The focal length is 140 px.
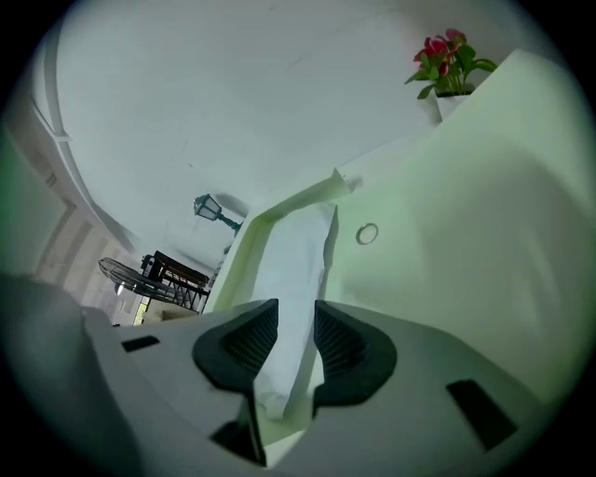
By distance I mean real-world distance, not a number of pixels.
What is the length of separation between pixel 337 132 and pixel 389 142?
0.336 ft

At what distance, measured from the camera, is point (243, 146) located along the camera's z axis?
0.887 ft

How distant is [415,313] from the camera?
0.084 m

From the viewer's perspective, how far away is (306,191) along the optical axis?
0.209 m

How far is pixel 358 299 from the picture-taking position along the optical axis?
123 millimetres

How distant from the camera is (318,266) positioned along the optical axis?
170mm

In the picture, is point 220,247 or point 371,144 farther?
point 220,247

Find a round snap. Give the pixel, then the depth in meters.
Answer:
(368, 235), 0.153 meters

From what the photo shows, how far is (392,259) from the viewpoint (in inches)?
4.72

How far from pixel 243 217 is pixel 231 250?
0.225 metres

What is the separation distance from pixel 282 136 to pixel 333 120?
0.102 meters

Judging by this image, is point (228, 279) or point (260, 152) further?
point (260, 152)

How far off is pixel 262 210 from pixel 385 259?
0.225 m

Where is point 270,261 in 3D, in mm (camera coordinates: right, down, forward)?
(-49, 47, 240)

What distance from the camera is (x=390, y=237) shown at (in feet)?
0.436

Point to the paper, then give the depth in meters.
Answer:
(298, 269), 0.189 meters

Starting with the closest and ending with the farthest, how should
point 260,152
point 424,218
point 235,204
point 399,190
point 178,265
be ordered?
point 424,218 < point 399,190 < point 260,152 < point 235,204 < point 178,265

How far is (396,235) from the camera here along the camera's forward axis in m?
0.129

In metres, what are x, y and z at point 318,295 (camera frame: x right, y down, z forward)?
(0.022, 0.068, 0.148)
